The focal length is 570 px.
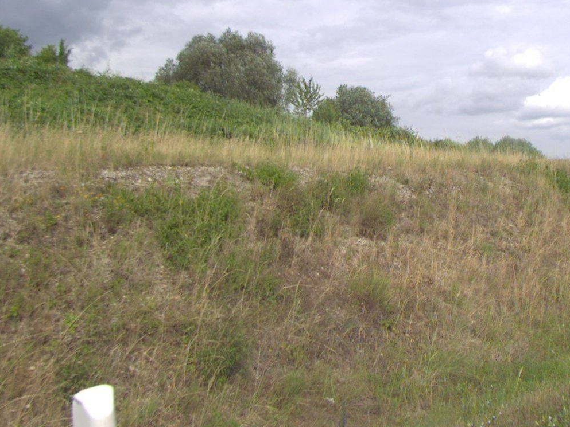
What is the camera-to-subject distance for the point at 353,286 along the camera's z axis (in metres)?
6.79

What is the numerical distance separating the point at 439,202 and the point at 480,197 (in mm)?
1338

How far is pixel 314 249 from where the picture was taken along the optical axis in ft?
24.3

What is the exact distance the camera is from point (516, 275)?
8.73 metres

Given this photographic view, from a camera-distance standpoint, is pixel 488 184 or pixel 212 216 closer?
pixel 212 216

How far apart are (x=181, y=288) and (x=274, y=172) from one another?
9.83 ft

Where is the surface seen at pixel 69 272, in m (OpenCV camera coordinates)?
(-2.01, 0.53, 5.66)

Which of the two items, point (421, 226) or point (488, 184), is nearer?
point (421, 226)

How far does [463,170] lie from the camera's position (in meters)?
12.2

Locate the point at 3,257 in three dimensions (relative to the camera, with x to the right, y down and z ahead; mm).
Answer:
(-2547, 386, 5545)

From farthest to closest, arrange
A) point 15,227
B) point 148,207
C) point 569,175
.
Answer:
point 569,175 > point 148,207 > point 15,227

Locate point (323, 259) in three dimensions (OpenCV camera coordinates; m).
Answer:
(0.50, 0.56, 7.26)

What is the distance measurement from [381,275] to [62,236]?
11.7 ft

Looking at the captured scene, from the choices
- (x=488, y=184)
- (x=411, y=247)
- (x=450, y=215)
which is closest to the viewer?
(x=411, y=247)

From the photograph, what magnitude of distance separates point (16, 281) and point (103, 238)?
1.10 metres

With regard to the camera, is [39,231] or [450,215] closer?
[39,231]

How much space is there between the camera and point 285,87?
71466 mm

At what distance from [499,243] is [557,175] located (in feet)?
22.8

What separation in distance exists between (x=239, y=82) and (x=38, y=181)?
196ft

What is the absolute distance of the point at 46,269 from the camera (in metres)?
5.62

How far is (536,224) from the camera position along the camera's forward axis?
11.2 meters

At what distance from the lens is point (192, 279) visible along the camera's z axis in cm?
602

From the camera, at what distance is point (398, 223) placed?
8864 millimetres
